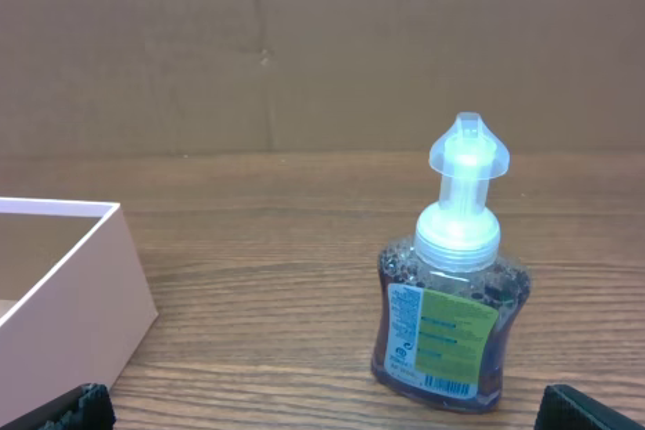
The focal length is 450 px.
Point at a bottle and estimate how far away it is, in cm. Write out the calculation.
Pixel: (455, 289)
Opposite edges: (392, 242), (530, 281)
Apparent size = √((530 - 392)² + (281 - 242)²) = 143 px
True size ≈ 7.6 cm
Distance = focal length · true size / apparent size = 450 · 7.6 / 143 = 23.9 cm
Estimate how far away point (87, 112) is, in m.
0.604
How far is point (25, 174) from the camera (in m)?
0.600
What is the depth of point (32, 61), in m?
0.568
